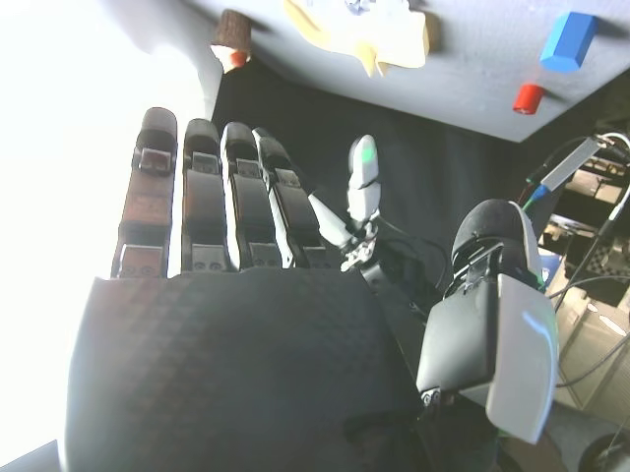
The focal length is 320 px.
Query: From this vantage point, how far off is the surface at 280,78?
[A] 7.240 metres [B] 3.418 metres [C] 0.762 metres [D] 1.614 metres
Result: [C]
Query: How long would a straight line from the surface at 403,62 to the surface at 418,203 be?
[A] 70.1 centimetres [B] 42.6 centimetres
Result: [B]
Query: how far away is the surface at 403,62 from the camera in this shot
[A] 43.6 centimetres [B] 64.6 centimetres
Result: [A]
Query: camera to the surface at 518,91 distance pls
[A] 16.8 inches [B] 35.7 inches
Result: [A]
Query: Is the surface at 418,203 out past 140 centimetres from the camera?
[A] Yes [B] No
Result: [B]
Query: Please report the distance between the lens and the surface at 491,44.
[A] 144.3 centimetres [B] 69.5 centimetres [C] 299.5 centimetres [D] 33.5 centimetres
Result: [D]
